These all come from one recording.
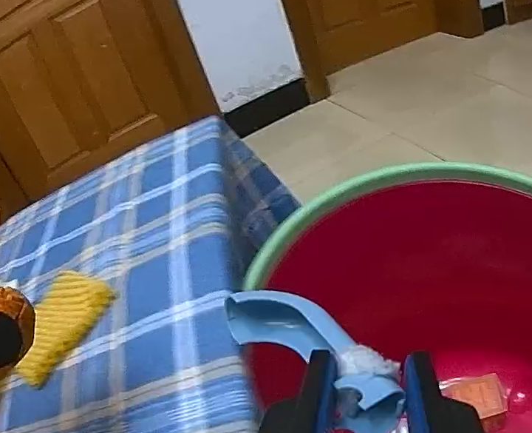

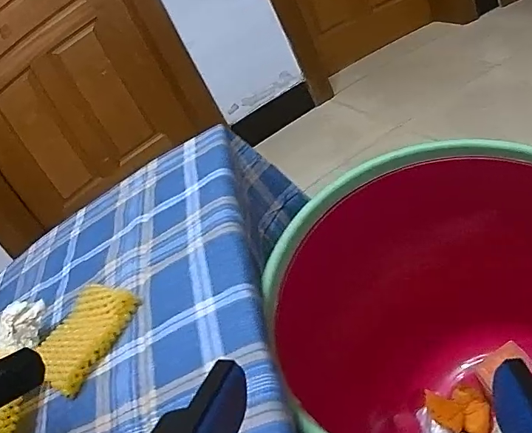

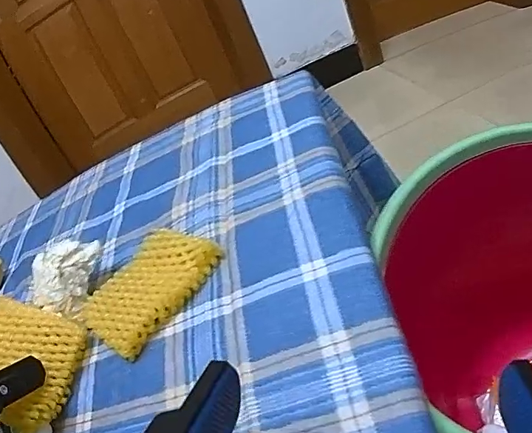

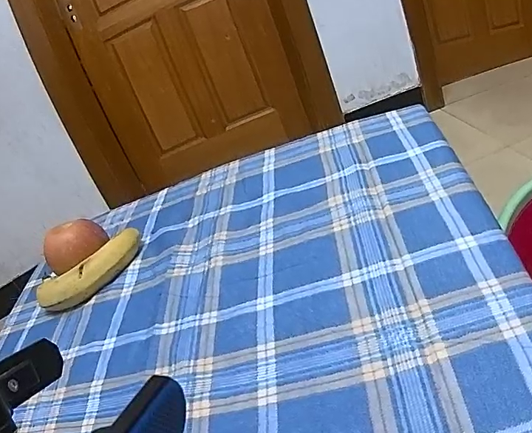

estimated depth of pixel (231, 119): 193 cm
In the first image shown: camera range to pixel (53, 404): 24 cm
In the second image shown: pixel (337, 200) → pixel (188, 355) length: 16 cm
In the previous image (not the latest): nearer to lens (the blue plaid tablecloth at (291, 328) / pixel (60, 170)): The blue plaid tablecloth at (291, 328)
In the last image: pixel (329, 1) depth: 154 cm
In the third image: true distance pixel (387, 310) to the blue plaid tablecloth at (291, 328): 5 cm
